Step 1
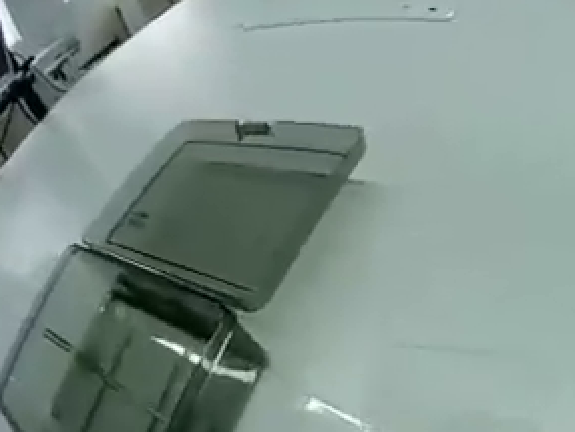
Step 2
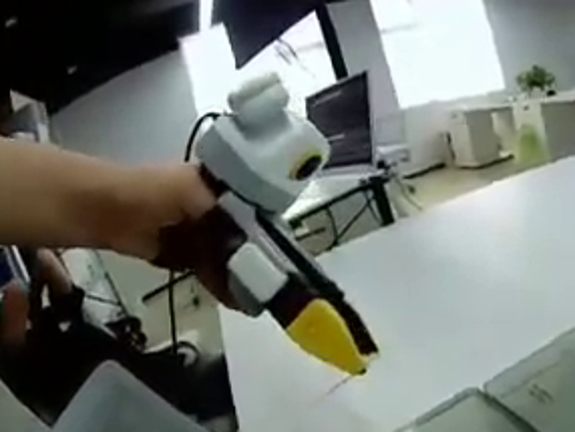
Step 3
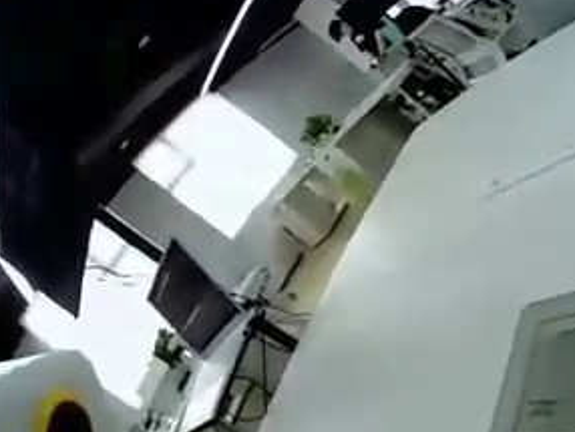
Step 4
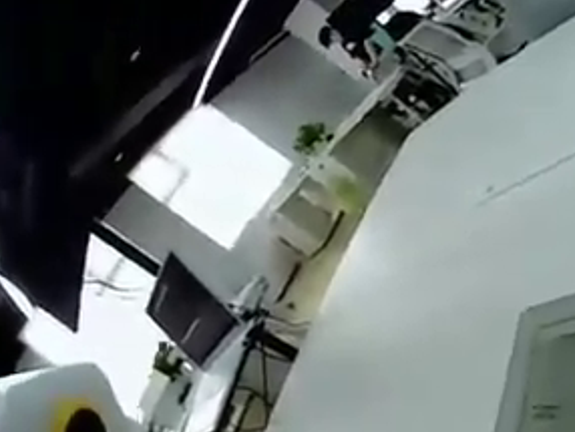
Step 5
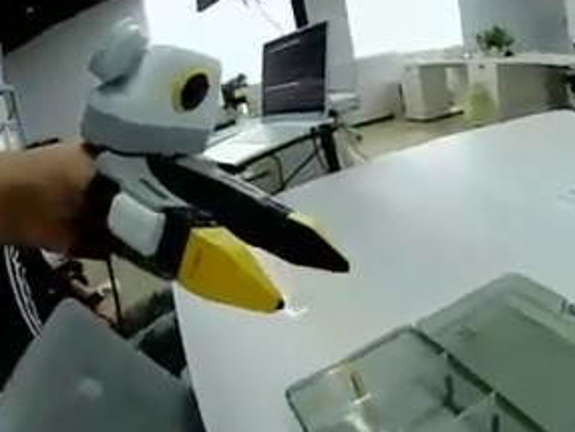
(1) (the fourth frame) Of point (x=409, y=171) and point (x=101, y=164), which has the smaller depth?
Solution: point (x=409, y=171)
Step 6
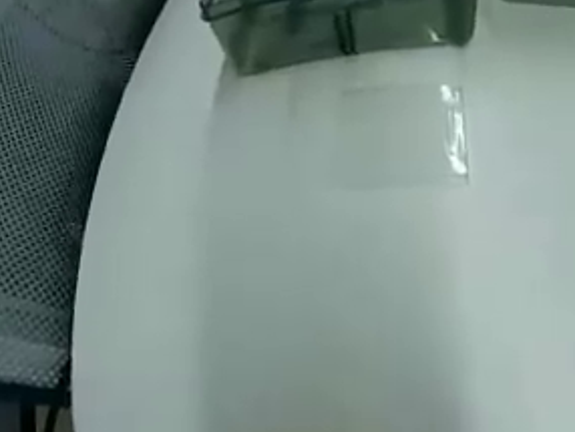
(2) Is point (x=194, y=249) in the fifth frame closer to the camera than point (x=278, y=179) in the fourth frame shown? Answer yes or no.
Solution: Yes.
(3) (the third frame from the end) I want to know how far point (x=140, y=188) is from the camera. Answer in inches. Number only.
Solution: 189.6
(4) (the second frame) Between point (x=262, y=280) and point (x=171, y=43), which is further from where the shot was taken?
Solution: point (x=171, y=43)
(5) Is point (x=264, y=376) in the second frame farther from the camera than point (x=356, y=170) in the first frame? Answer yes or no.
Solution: Yes.
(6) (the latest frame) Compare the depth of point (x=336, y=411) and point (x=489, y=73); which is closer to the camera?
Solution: point (x=336, y=411)
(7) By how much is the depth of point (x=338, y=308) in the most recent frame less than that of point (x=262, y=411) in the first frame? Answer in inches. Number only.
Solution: 2.0
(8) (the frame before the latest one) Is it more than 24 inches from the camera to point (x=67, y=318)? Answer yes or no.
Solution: No.
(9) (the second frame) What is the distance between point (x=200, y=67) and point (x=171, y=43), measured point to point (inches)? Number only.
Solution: 17.6
